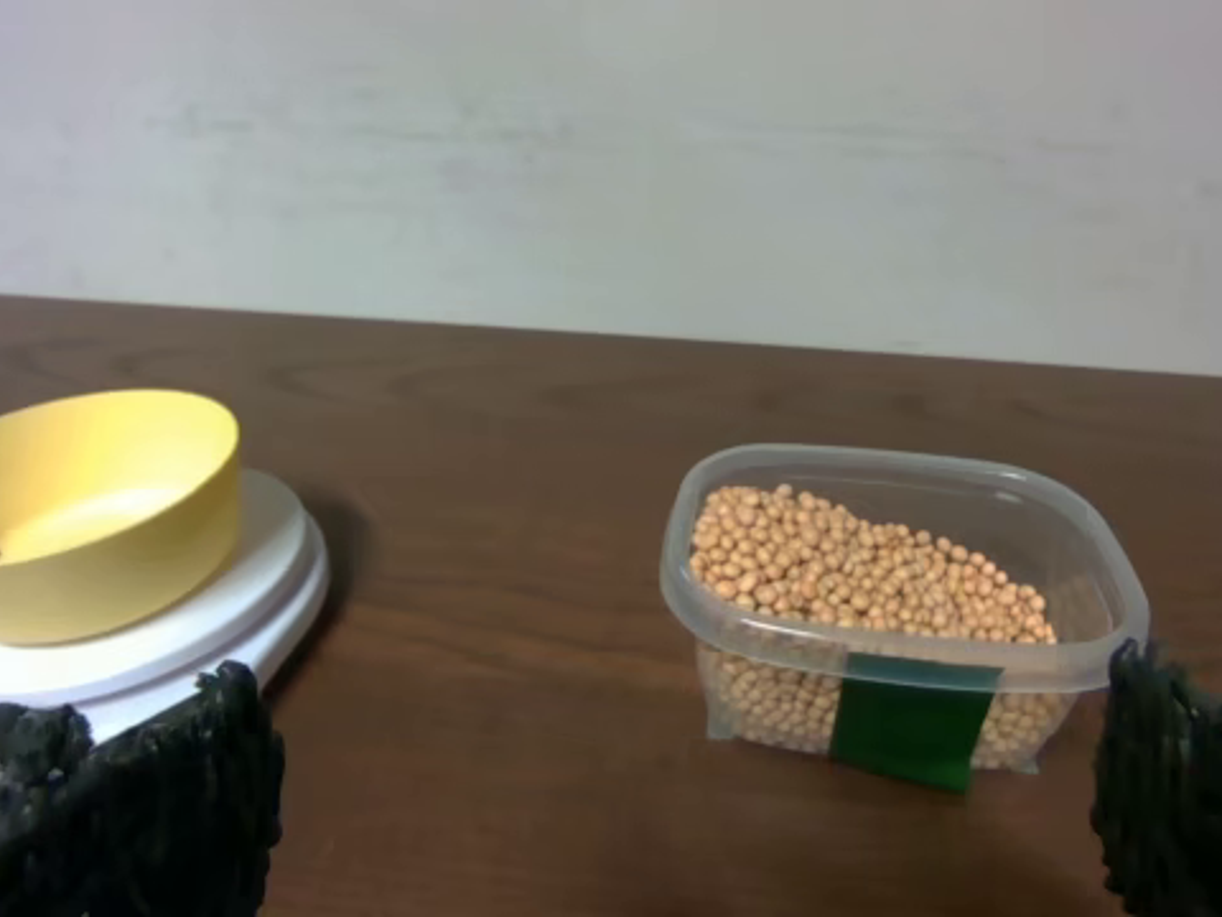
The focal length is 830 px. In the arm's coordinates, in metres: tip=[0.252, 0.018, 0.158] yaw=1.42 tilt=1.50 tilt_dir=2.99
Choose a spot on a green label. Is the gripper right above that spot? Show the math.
Green label: pixel (902, 727)
Going straight down, the gripper lands: below the image
Error right in the image ~ 0.074 m
Error up in the image ~ 0.126 m
Image right, in the arm's axes = (cos(yaw), sin(yaw)) = (cos(1.42), sin(1.42)) = (0.150, 0.989)
Image up, in the arm's axes = (-sin(yaw), cos(yaw)) = (-0.989, 0.150)
Move = error right * image right + error up * image up = 0.074 * (0.150, 0.989) + 0.126 * (-0.989, 0.150) = (-0.114, 0.092) m
New position = tip + move = (0.252, 0.018) + (-0.114, 0.092) = (0.138, 0.110) m
Distance to move = sqrt((-0.114)**2 + 0.092**2) = 0.146 m
Lined up (within 0.02 m)? 0.146 >= 0.02, so no
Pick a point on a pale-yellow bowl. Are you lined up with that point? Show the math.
Pale-yellow bowl: pixel (54, 520)
Going straight down, the gripper lands: below the image
Error right in the image ~ -0.244 m
Error up in the image ~ 0.203 m
Image right, in the arm's axes = (cos(yaw), sin(yaw)) = (cos(1.42), sin(1.42)) = (0.150, 0.989)
Image up, in the arm's axes = (-sin(yaw), cos(yaw)) = (-0.989, 0.150)
Move = error right * image right + error up * image up = -0.244 * (0.150, 0.989) + 0.203 * (-0.989, 0.150) = (-0.237, -0.211) m
New position = tip + move = (0.252, 0.018) + (-0.237, -0.211) = (0.015, -0.193) m
Distance to move = sqrt((-0.237)**2 + (-0.211)**2) = 0.317 m
Lined up (within 0.02 m)? 0.317 >= 0.02, so no
